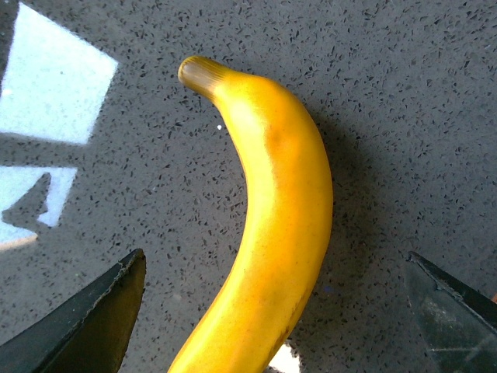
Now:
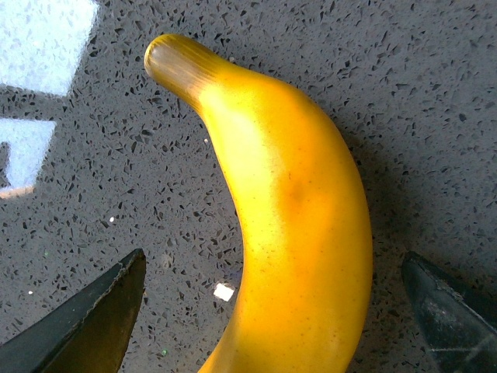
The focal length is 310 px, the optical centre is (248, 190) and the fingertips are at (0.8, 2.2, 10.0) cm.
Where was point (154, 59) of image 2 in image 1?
[185, 71]
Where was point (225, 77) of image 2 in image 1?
[229, 77]
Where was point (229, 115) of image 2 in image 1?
[233, 99]
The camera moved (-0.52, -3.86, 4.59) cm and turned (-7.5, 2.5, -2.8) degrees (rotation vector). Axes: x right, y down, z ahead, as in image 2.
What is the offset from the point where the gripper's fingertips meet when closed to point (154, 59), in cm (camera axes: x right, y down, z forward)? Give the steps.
Match in image 1: (185, 71)
Lens distortion: small
With the camera's turn undone = (185, 71) rotated by (7.5, -2.5, 2.8) degrees = (174, 17)
Disparity in y = 17 - 59 = -42 px
Pixels from centre = 17 - 190 = -173 px
Depth = (focal length * move down - pixels from centre * move ahead) / disparity = (310 * (-3.86) - (-173) * 4.59) / (-42) = (-1196.6 - (-794.07)) / (-42) = -402.53 / (-42) = 9.6 cm
Right of the camera = (x - centre x) * depth / focal length = (154 - 248) * 9.6 / 310 = -2.9 cm
Down from the camera = (y - centre y) * depth / focal length = (59 - 190) * 9.6 / 310 = -4.1 cm
Offset = (right, down, depth) - fingertips = (-2.9, -4.1, 9.6) - (0.8, 2.2, 10.0) = (-3.7, -6.3, -0.4) cm
Between the fingers? no
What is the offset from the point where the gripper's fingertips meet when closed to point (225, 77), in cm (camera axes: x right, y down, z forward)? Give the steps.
Match in image 1: (229, 77)
Lens distortion: small
With the camera's turn undone = (229, 77) rotated by (7.5, -2.5, 2.8) degrees = (221, 27)
Disparity in y = 27 - 77 = -50 px
Pixels from centre = 27 - 190 = -163 px
Depth = (focal length * move down - pixels from centre * move ahead) / disparity = (310 * (-3.86) - (-163) * 4.59) / (-50) = (-1196.6 - (-748.17)) / (-50) = -448.43 / (-50) = 9.0 cm
Right of the camera = (x - centre x) * depth / focal length = (225 - 248) * 9.0 / 310 = -0.7 cm
Down from the camera = (y - centre y) * depth / focal length = (77 - 190) * 9.0 / 310 = -3.3 cm
Offset = (right, down, depth) - fingertips = (-0.7, -3.3, 9.0) - (0.8, 2.2, 10.0) = (-1.5, -5.5, -1.0) cm
Between the fingers? no
